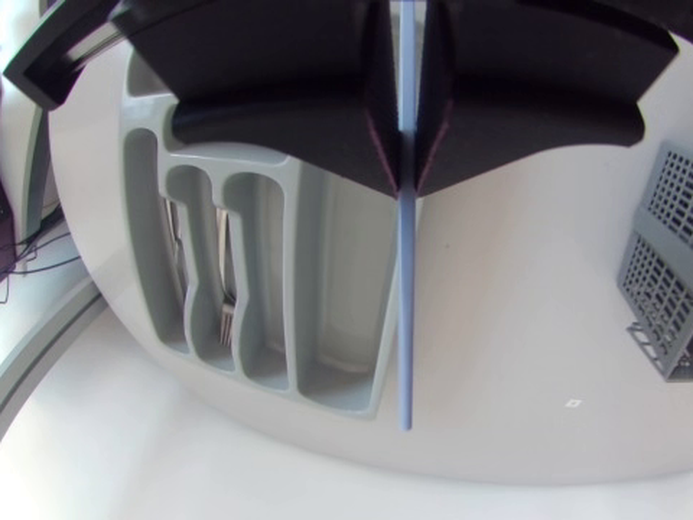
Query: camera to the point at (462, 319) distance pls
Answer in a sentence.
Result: The camera is 0.288 m from the point at (462, 319).
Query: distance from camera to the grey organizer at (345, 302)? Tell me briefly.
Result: 0.312 m or so.
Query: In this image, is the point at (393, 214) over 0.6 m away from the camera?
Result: Nope.
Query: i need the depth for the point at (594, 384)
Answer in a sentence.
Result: I'd estimate 0.283 m.
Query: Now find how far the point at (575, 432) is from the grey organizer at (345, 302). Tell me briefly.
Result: roughly 0.376 m
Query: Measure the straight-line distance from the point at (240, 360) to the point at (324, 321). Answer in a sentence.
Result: I'd say 0.099 m.
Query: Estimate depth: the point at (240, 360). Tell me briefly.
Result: 0.320 m from the camera.
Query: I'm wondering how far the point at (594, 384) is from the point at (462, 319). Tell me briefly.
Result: ~0.200 m
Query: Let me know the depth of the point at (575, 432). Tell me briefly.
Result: 0.331 m or so.
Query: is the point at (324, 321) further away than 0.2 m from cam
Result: Yep.
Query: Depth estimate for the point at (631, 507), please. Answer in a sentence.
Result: I'd estimate 0.330 m.
